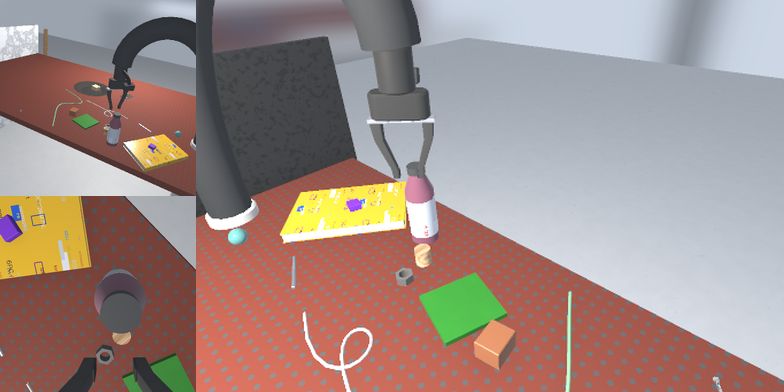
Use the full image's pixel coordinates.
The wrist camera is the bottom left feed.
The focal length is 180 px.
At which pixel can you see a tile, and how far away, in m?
(166, 373), 0.282 m

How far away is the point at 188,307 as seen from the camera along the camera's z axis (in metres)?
0.265

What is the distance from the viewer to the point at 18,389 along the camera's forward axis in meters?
0.325

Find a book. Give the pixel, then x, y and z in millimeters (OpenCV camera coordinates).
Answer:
(39,239), at (-80, -75, 251)

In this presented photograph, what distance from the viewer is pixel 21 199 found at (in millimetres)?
243

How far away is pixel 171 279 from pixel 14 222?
234 mm

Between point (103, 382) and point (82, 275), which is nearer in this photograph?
point (82, 275)

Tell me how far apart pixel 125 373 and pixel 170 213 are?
0.778m

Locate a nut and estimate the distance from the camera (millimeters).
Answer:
[104, 358], 290 millimeters

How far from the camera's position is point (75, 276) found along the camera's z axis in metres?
0.275

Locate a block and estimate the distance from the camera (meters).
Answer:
(8, 228), 0.240 meters

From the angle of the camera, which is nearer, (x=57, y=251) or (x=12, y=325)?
(x=57, y=251)

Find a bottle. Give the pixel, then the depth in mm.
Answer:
(120,303), 124 mm

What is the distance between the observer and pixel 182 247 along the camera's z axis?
0.833m

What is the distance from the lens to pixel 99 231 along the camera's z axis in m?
0.259

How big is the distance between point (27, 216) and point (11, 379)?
0.274 m

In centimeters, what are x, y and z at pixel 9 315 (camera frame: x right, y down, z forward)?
(-14.5, 3.6, 29.9)

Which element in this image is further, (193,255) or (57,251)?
(193,255)

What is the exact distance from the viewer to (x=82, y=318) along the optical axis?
287 millimetres

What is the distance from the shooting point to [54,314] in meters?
0.290

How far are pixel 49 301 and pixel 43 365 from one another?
114mm

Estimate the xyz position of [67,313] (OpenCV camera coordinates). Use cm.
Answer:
(-4.9, 3.0, 28.8)

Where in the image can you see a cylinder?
[122, 338]
